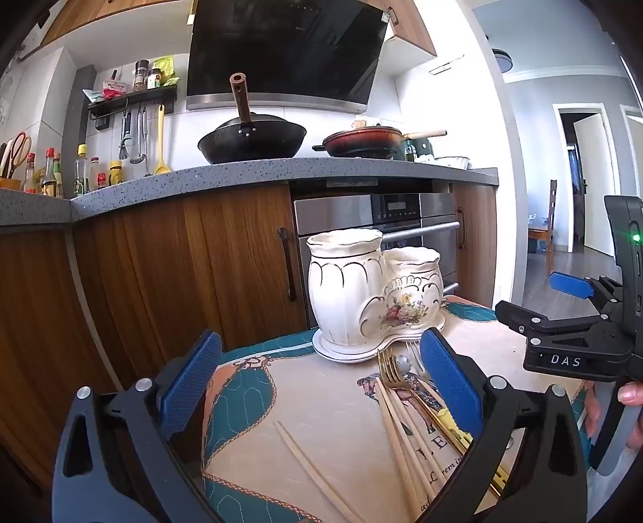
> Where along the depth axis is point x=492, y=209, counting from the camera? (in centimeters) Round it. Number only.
93
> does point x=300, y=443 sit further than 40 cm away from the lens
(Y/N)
N
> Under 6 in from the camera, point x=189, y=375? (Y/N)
Y
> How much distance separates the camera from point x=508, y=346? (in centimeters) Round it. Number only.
24
